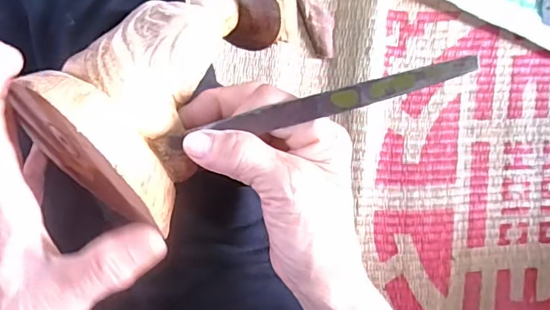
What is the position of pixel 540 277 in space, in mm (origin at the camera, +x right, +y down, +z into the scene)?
(295, 137, 545)

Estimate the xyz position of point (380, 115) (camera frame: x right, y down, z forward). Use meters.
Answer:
(0.109, -0.040, 0.508)

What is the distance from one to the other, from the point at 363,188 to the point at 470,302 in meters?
0.180

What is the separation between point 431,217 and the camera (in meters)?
0.523

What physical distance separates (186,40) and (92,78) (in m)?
0.056

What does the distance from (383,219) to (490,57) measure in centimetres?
21.0

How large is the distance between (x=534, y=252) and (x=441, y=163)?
149 mm

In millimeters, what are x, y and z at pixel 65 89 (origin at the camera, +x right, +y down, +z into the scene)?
(-101, -31, 230)

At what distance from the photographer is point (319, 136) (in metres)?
0.247

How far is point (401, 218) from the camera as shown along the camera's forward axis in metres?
0.519

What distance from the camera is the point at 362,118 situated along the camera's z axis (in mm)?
496

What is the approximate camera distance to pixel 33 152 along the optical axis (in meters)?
0.308

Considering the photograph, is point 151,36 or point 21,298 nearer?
point 21,298

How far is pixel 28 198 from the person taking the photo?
230mm

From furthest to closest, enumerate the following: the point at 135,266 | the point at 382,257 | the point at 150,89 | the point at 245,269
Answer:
the point at 382,257
the point at 245,269
the point at 150,89
the point at 135,266

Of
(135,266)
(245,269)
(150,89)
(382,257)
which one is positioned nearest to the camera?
(135,266)

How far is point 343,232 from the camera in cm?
25.8

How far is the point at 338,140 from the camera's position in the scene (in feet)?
0.828

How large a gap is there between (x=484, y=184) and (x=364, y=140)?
5.90 inches

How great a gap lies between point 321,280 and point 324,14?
12.51 inches

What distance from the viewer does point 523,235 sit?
54.2 centimetres

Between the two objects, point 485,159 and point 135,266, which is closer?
point 135,266

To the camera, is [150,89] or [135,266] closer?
[135,266]
